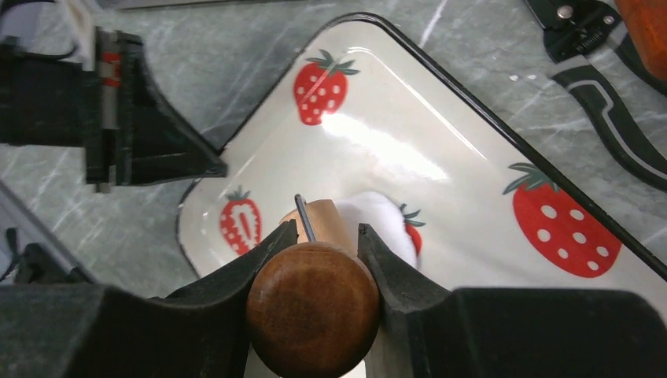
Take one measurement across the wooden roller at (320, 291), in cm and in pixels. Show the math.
Physical span ≈ 3.0 cm
Edge pixels: (249, 329), (366, 267)
Span in the image = √((366 - 249)² + (329 - 267)²) = 132 px
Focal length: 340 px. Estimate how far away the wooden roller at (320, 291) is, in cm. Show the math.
Distance from the camera = focal length · physical span / span in the image = 340 · 3.0 / 132 = 7.7 cm
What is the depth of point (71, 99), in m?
0.211
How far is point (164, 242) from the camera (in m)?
0.350
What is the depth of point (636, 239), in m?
0.199
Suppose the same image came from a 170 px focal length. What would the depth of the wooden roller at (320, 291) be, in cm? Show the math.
Distance from the camera = focal length · physical span / span in the image = 170 · 3.0 / 132 = 3.9 cm
